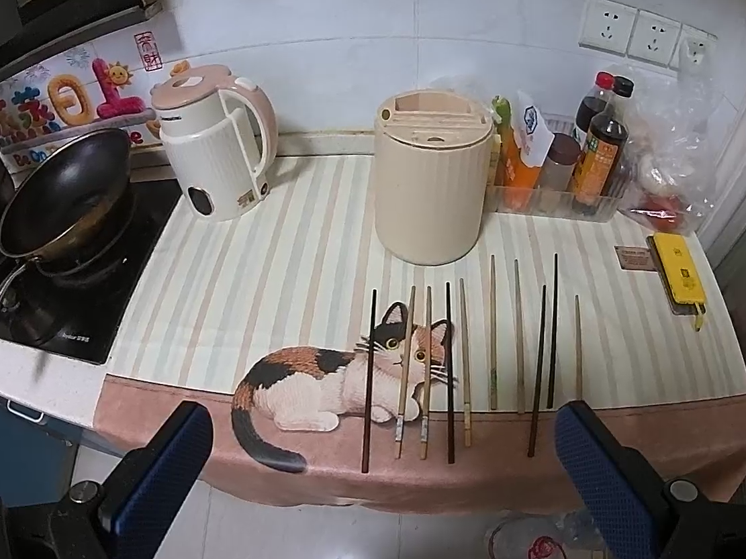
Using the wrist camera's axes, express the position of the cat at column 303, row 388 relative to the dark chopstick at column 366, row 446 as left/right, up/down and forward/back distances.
7.8 centimeters left, 5.4 centimeters up and 4.8 centimeters forward

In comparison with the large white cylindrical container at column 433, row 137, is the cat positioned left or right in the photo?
Left

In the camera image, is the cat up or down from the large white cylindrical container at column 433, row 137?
Down

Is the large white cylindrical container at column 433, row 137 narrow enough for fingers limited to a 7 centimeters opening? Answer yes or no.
No

